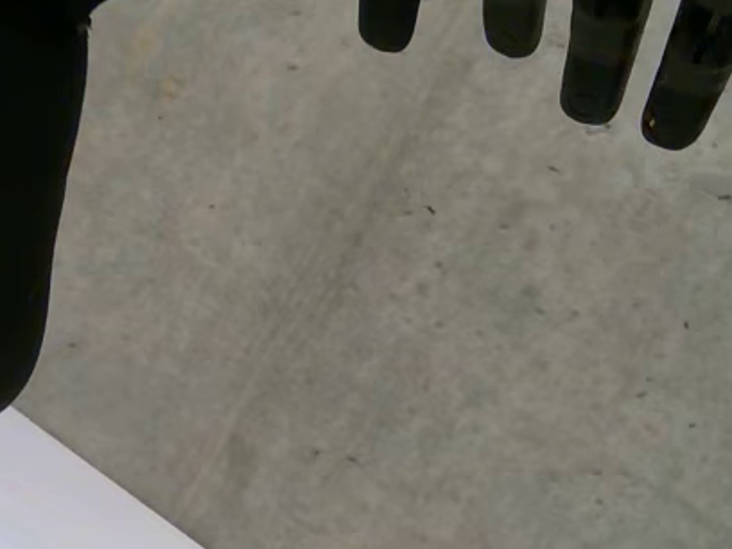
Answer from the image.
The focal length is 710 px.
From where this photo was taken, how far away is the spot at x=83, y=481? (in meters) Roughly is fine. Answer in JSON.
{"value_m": 0.73}
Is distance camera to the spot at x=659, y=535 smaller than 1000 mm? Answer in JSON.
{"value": true}
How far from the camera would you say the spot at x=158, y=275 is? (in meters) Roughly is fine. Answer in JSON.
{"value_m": 0.78}
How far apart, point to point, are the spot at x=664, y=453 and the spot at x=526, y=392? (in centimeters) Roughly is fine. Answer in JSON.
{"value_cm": 14}
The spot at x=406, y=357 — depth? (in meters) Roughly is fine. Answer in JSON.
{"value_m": 0.71}
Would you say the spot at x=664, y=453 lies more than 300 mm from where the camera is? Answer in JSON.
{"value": true}
